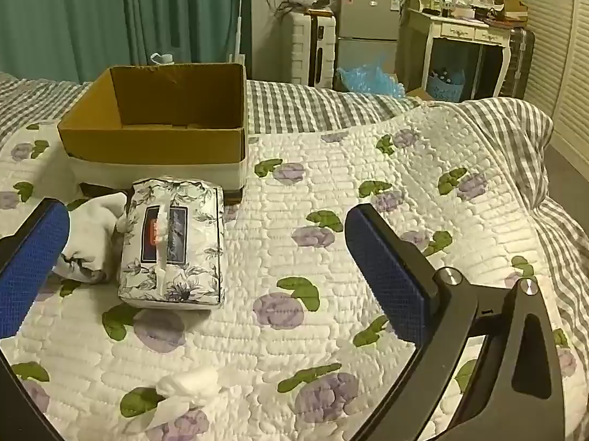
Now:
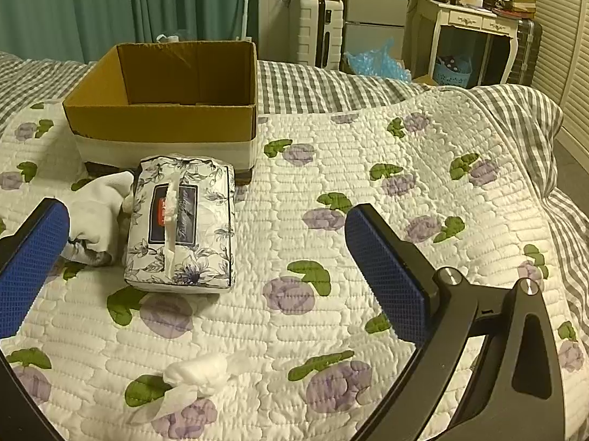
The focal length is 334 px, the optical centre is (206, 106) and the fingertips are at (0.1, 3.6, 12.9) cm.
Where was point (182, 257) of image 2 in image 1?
[173, 276]
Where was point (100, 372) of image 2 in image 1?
[96, 384]
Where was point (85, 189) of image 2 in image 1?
[80, 209]
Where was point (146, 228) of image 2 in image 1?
[139, 248]
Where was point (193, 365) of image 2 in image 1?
[184, 377]
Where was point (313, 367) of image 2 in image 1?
[301, 379]
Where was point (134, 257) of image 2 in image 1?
[128, 276]
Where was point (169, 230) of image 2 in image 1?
[160, 250]
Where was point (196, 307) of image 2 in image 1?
[188, 323]
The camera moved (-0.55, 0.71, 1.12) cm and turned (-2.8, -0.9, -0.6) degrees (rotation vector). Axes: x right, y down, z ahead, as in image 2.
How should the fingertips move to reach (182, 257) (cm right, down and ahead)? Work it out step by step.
Match in image 1: (173, 276)
Lens distortion: too large to triangulate
Depth by eye ≈ 22.9 cm
Right of the camera ≈ -1.8 cm
Down from the camera ≈ 11.3 cm
From the fingertips = (right, down, depth) − fingertips = (-1.8, 11.3, 22.9) − (0.1, 3.6, 12.9) = (-1.9, 7.7, 10.0) cm
If I closed now, would that point be between the fingertips? no
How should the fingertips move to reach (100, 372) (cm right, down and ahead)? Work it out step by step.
Match in image 1: (96, 384)
Lens distortion: too large to triangulate
Depth by eye ≈ 17.8 cm
Right of the camera ≈ -7.9 cm
Down from the camera ≈ 19.7 cm
From the fingertips = (right, down, depth) − fingertips = (-7.9, 19.7, 17.8) − (0.1, 3.6, 12.9) = (-8.0, 16.1, 4.9) cm
If I closed now, would that point be between the fingertips? no
